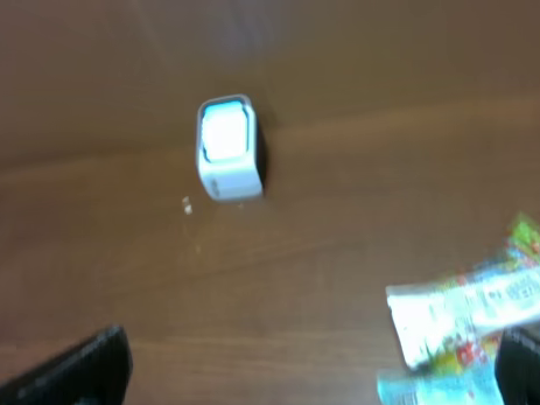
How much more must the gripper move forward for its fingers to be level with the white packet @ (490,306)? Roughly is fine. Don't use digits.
Twenty-two centimetres.
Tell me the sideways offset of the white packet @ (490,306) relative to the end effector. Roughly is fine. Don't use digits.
Seventeen centimetres right.
